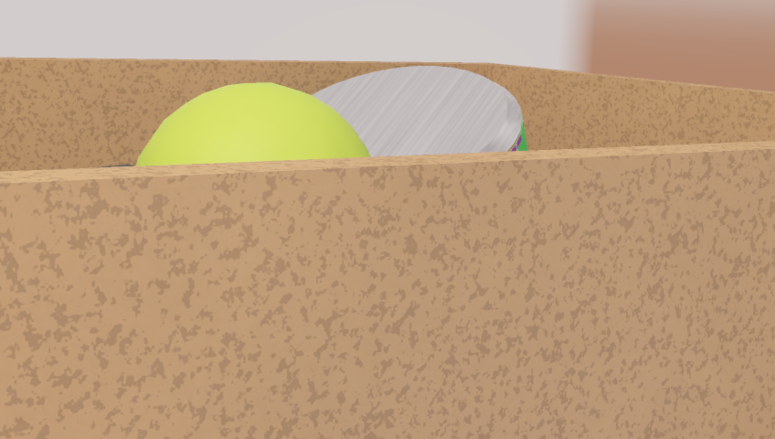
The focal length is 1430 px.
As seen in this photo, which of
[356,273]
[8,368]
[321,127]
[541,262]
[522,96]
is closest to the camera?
[8,368]

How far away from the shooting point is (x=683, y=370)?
262mm

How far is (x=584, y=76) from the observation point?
1.679 feet

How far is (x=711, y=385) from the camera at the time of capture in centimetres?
26.8

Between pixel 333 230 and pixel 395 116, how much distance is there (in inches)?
9.55

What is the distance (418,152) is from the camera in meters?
0.427

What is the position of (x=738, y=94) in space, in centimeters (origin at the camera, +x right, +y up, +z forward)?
(11.3, 4.0, 45.8)

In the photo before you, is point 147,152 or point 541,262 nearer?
point 541,262

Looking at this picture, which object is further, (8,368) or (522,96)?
(522,96)

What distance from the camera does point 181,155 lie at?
0.318m

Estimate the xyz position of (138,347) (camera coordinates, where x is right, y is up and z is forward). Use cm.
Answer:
(-3.3, -1.7, 19.2)

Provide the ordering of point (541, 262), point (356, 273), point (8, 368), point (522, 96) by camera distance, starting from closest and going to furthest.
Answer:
point (8, 368), point (356, 273), point (541, 262), point (522, 96)

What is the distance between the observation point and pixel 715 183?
0.852 feet

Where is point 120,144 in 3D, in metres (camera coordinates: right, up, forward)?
(-0.087, 0.024, 0.462)

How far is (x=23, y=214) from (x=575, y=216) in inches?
3.85

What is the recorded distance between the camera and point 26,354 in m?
0.182

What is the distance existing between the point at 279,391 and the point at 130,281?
0.031 metres

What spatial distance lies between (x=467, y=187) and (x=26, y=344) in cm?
7.5

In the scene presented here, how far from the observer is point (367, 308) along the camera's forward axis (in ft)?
0.704

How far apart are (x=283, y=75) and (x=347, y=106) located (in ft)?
0.148

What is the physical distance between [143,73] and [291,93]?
14.4 cm

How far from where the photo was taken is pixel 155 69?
18.35 inches

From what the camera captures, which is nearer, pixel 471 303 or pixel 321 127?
pixel 471 303
